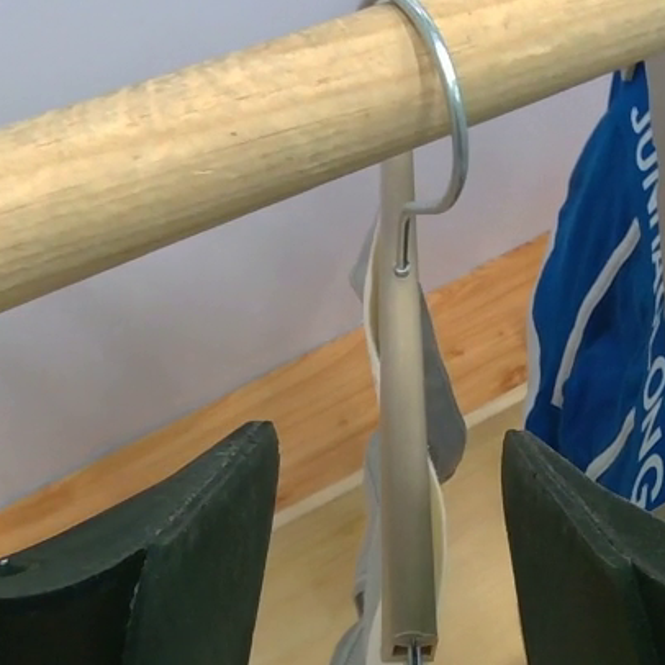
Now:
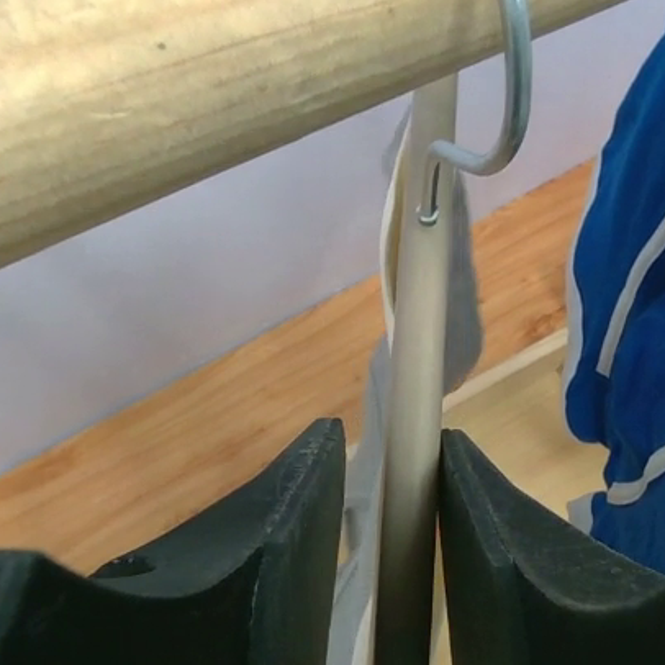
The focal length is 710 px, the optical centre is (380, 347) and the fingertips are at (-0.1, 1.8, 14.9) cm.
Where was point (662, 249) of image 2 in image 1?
[603, 294]
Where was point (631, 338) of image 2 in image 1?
[578, 372]
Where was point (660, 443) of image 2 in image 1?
[597, 453]
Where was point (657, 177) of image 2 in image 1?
[598, 234]
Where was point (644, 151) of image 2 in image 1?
[588, 212]
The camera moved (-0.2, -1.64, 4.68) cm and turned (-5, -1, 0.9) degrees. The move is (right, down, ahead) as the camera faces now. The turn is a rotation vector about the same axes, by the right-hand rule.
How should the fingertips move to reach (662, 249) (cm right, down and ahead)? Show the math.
In image 1: (603, 294)
Lens distortion: small
With the camera's turn undone = (603, 294) rotated by (5, 1, -0.9) degrees = (618, 227)
Parallax in x = 618 − 662 = -44 px
Pixels from centre = 618 − 380 = 238 px
Depth = (focal length × move right − pixels from centre × move ahead) ÷ parallax = (710 × (-0.2) − 238 × 4.68) ÷ (-44) = (-142 − 1113.84) ÷ (-44) = -1255.84 ÷ (-44) = 28.5 cm
Right of the camera = (x − centre x) × depth ÷ focal length = (662 − 380) × 28.5 ÷ 710 = 11.3 cm
Down from the camera = (y − centre y) × depth ÷ focal length = (249 − 347) × 28.5 ÷ 710 = -3.9 cm
From the fingertips = (right, down, depth) − fingertips = (11.3, -3.9, 28.5) − (-0.1, 1.8, 14.9) = (11.4, -5.7, 13.6) cm
Would closing now pinch that exact spot? no
